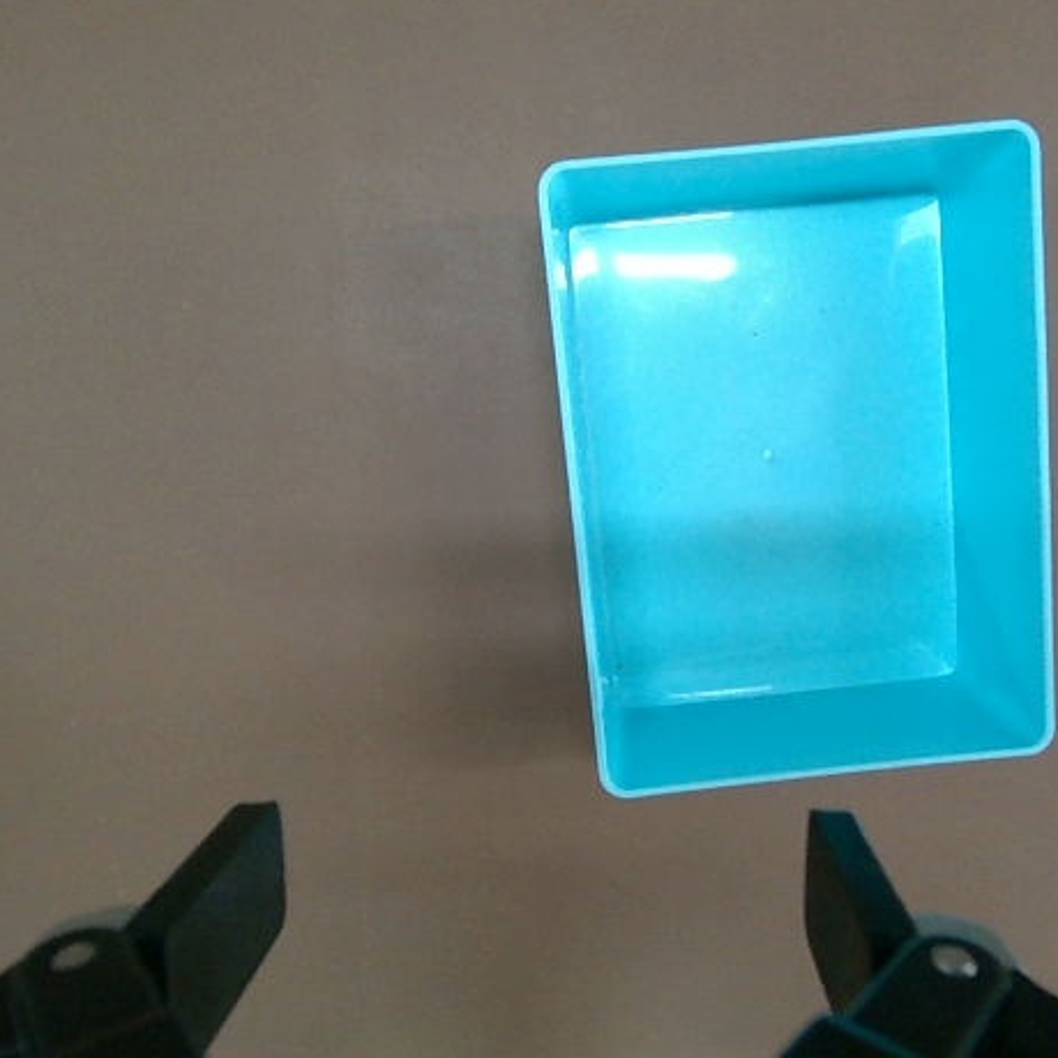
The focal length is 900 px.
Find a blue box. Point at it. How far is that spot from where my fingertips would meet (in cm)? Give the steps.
Where the fingertips would meet: pixel (553, 833), depth ≈ 16.4 cm
Blue box: pixel (803, 326), depth ≈ 53.1 cm
Ahead = object depth - fingertip depth = 53.1 - 16.4 = 36.7 cm
Right of the fingertips ≈ 12.5 cm
Down from the fingertips ≈ -16.8 cm
Straight-line distance = √(ahead² + right² + down²) = √(36.7² + 12.5² + (-16.8)²) = 42.3 cm
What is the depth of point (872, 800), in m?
0.569
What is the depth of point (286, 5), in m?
0.503
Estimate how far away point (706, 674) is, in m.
0.557
